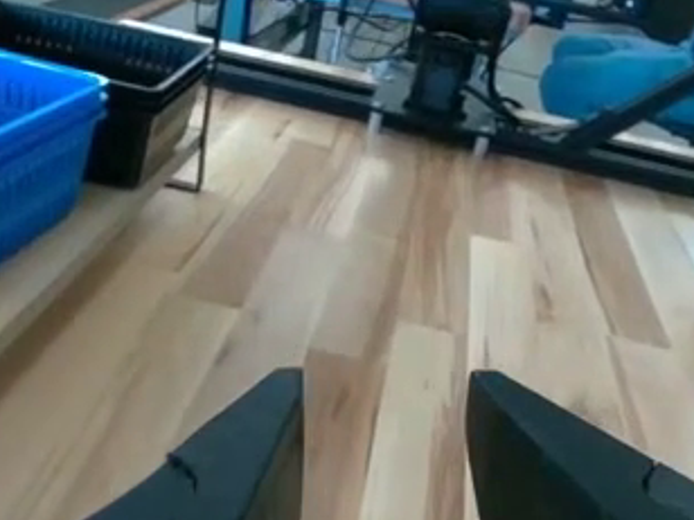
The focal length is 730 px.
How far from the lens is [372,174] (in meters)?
0.632

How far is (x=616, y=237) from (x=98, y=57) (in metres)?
0.429

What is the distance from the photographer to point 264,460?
0.240 feet

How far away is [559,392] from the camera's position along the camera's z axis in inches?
16.03

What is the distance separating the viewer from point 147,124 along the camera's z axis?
400 mm

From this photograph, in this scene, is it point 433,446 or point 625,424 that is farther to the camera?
point 625,424

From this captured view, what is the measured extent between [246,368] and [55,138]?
0.144 meters

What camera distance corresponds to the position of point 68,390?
1.095ft

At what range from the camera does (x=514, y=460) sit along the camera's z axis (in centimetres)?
8.5

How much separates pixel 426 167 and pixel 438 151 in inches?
1.91

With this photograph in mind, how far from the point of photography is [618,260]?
575 millimetres

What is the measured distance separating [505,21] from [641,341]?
1.190 ft

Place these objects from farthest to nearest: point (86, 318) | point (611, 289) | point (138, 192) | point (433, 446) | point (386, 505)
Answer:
point (611, 289)
point (138, 192)
point (86, 318)
point (433, 446)
point (386, 505)

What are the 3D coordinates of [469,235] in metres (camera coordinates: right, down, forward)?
(0.093, -0.019, 0.560)

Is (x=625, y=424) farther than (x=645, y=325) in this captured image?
No

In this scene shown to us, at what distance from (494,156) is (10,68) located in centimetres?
48.0

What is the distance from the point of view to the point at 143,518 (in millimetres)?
61

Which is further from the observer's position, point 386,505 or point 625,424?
point 625,424

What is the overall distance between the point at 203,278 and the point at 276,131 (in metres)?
0.270

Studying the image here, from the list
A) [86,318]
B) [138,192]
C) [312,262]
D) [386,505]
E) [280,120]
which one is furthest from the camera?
[280,120]

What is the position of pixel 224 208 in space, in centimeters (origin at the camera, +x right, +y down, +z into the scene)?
(-8.8, -3.7, 52.4)

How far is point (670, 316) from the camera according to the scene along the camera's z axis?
50.9 cm

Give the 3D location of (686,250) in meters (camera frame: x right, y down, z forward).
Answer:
(0.283, -0.007, 0.614)
